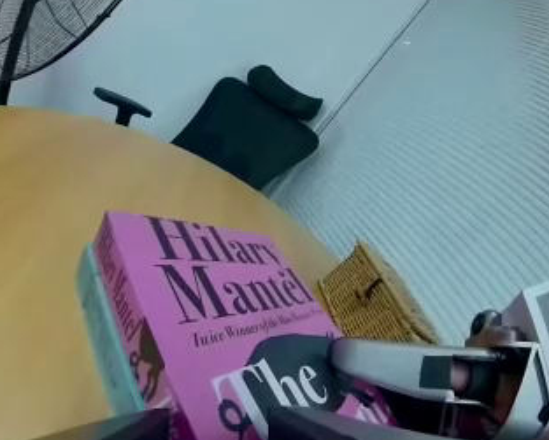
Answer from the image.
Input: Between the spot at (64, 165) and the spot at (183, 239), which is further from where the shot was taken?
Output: The spot at (64, 165).
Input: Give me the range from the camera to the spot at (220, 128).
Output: 1104 mm.
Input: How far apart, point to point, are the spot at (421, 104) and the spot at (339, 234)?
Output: 508 mm.
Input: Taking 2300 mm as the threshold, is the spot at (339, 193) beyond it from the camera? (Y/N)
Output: N.
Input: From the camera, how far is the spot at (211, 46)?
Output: 1051 mm.
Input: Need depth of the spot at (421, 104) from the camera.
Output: 846 mm.
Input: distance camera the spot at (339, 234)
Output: 896 mm.
